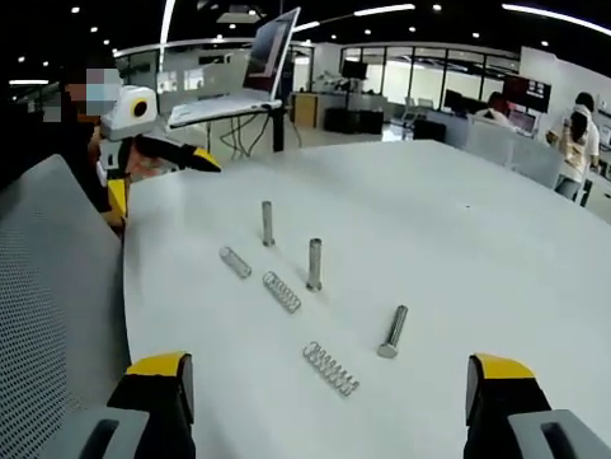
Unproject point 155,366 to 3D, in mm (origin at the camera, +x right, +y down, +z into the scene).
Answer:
(-56, 50, 79)

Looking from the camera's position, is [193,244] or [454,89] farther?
[454,89]

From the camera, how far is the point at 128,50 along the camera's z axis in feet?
12.485

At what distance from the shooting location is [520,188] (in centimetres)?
65.5

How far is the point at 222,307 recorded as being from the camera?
10.04 inches

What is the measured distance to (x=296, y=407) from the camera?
0.167m

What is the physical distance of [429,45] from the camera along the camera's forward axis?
4066 mm

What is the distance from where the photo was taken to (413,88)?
4.634m

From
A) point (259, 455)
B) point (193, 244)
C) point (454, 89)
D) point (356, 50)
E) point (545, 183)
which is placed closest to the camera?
point (259, 455)

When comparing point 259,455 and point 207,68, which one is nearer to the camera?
point 259,455

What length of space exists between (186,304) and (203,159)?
192 mm

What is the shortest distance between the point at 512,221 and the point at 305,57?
603.9 centimetres

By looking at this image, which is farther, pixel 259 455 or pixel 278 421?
pixel 278 421

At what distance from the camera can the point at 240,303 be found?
260 mm

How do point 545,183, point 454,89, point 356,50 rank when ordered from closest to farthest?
point 545,183 < point 454,89 < point 356,50

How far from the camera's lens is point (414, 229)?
39.7cm

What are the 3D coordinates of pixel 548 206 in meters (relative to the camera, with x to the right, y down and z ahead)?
(0.706, -0.080, 0.549)

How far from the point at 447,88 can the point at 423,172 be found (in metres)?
4.948

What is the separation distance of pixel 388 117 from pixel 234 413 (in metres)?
5.485

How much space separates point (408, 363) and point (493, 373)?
0.144 meters

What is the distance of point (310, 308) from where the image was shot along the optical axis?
0.256m

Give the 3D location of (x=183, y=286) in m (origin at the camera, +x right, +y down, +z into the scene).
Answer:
(-0.138, 0.063, 0.277)

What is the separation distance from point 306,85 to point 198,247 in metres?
5.765
